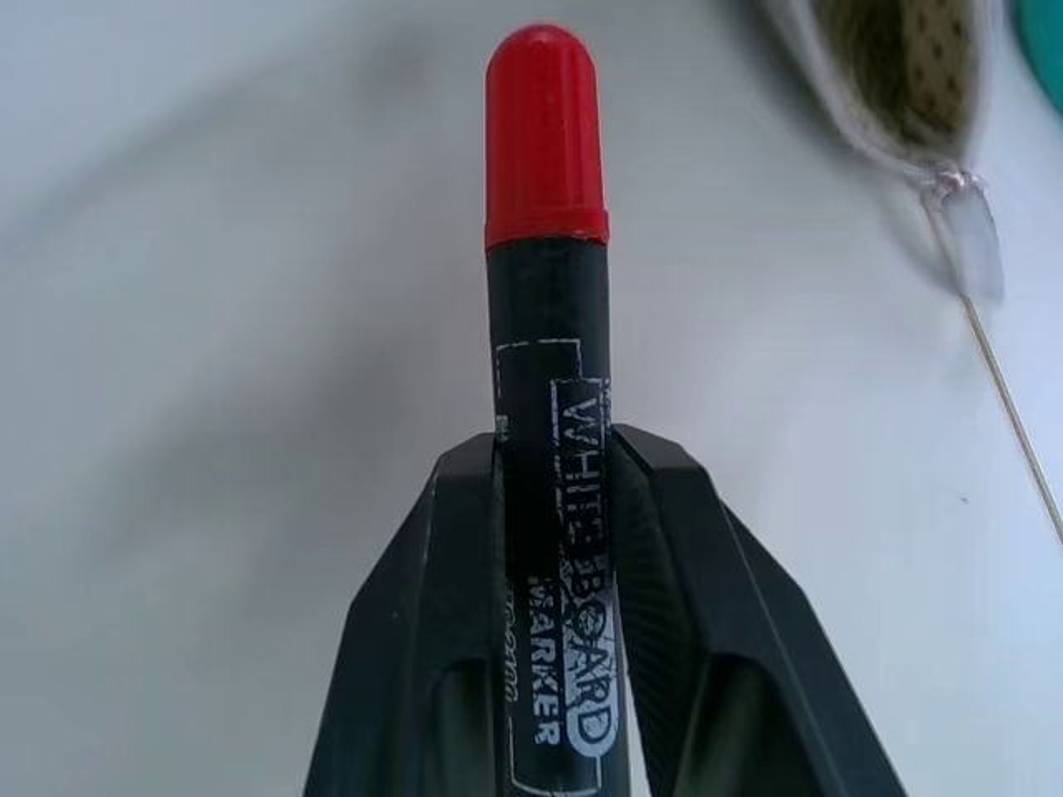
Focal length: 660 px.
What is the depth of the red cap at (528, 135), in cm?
9.2
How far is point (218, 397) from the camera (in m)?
0.113
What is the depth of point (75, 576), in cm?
9.9
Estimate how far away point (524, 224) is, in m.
0.086
